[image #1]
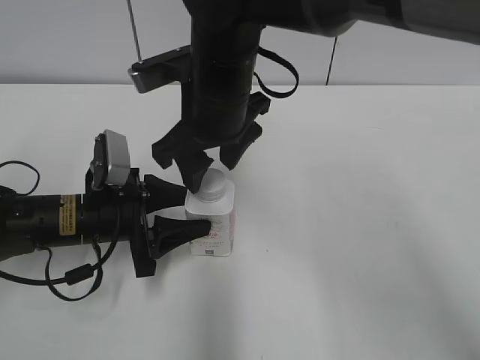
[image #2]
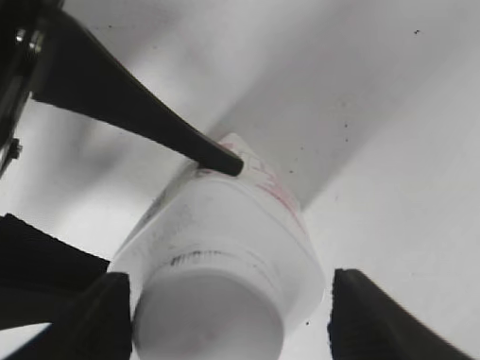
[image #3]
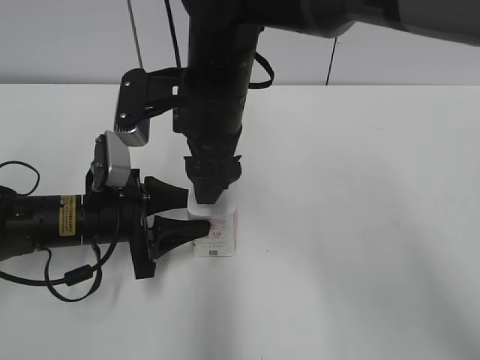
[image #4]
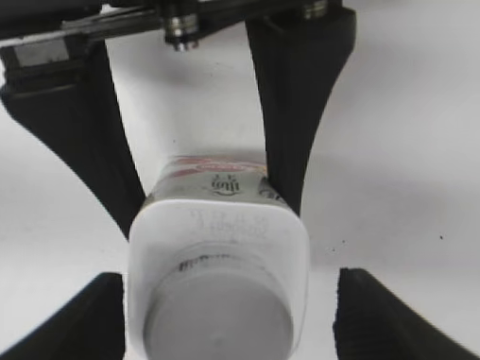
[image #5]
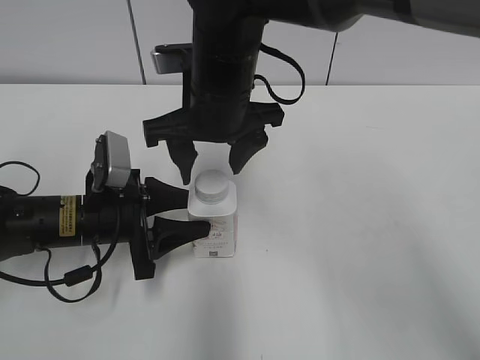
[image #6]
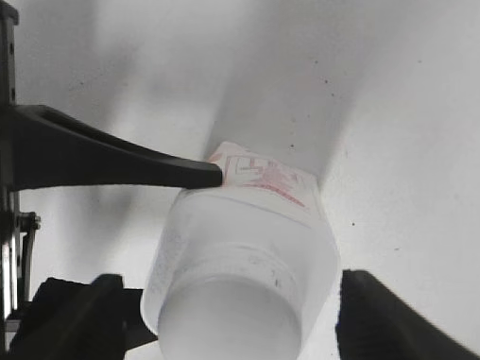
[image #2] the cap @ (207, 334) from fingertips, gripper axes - 1cm to the left, 0cm down and 1cm back.
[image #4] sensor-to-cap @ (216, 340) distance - 11cm.
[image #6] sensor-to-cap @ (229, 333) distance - 12cm.
